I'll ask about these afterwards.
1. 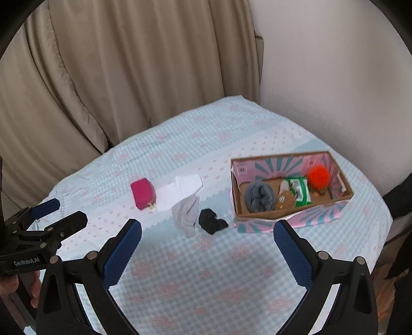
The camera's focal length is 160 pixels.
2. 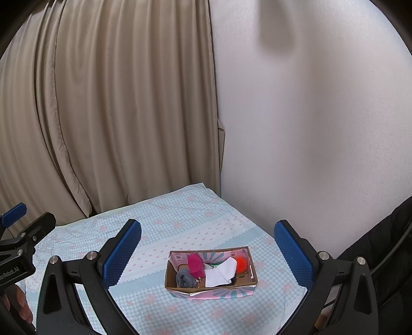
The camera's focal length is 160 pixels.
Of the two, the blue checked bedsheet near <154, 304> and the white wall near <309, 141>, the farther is the white wall.
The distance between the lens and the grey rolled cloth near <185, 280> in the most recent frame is 18.4 in.
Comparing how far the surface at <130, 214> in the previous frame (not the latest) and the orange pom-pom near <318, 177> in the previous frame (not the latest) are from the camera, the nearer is the orange pom-pom near <318, 177> in the previous frame (not the latest).
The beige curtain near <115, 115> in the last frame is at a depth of 31.0 in.
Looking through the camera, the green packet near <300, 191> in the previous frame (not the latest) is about 14.4 in away.
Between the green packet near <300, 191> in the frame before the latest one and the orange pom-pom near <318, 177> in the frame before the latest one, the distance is 2.8 in.
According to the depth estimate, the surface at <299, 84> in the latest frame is 19.8 in from the camera.
